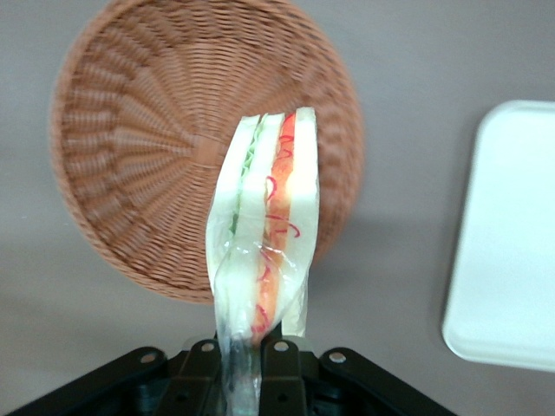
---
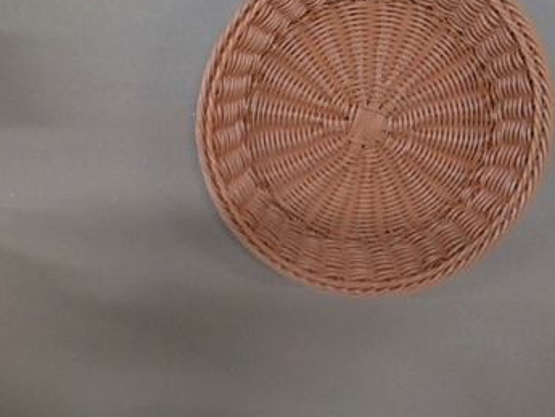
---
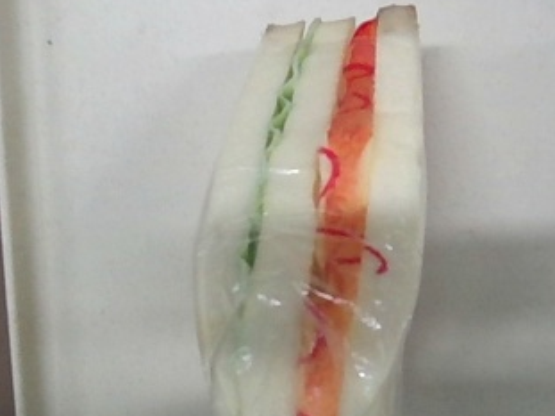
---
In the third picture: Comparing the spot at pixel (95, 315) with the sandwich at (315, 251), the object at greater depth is the spot at pixel (95, 315).
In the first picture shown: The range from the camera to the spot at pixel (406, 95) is 32.8 cm.
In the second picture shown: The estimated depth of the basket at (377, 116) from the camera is 56.2 cm.
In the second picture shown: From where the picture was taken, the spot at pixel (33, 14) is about 57.3 cm away.
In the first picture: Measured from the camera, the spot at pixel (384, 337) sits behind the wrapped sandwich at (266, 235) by 23.0 cm.
